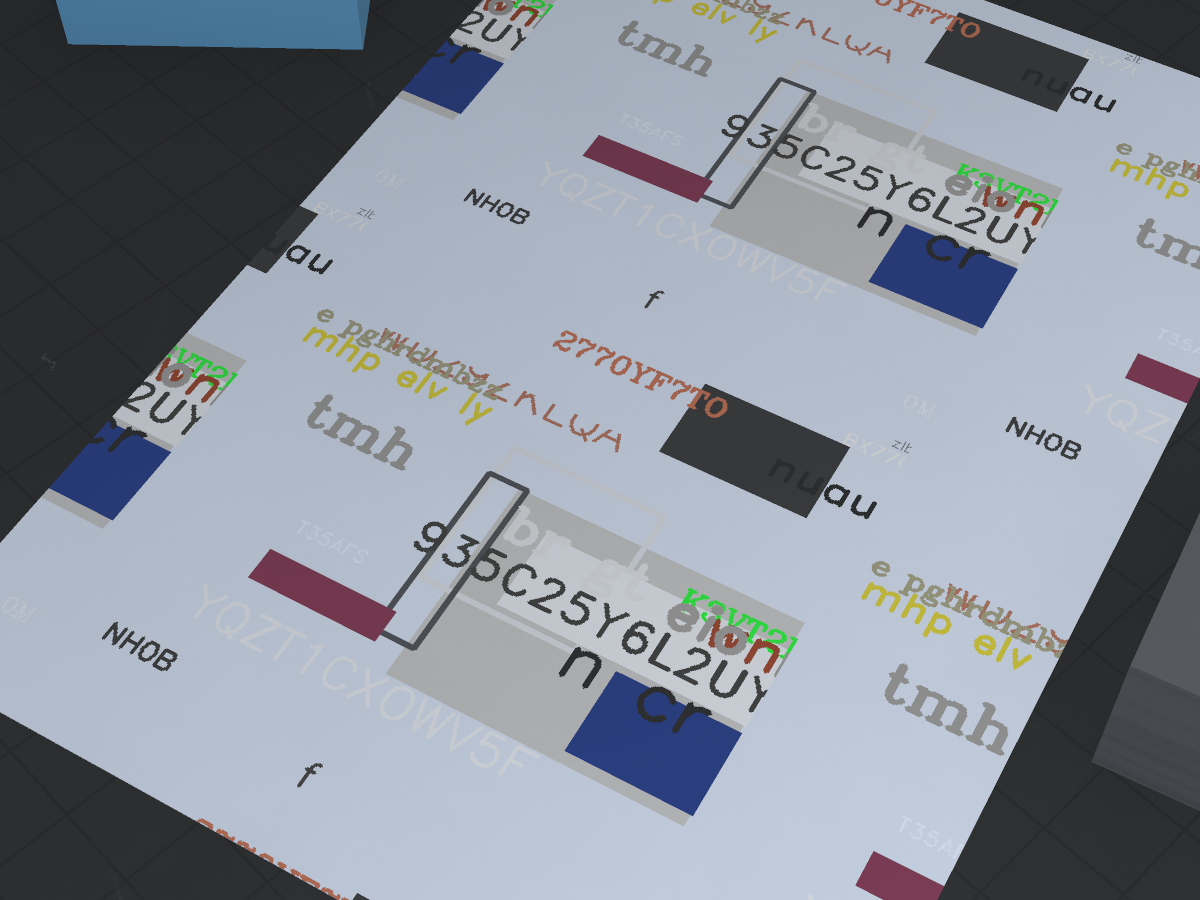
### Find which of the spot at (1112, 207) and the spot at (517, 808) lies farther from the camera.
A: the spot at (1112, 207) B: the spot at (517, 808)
A

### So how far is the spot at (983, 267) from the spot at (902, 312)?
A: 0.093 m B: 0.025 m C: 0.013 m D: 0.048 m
B

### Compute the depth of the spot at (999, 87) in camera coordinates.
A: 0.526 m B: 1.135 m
A

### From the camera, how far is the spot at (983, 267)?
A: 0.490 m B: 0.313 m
A

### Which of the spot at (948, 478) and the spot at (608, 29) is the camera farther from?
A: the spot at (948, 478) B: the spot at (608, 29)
B

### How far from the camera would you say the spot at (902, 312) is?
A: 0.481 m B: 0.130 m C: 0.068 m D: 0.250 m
A

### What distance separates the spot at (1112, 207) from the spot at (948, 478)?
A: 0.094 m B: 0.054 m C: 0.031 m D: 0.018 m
A

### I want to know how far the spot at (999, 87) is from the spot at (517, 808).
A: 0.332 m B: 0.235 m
B

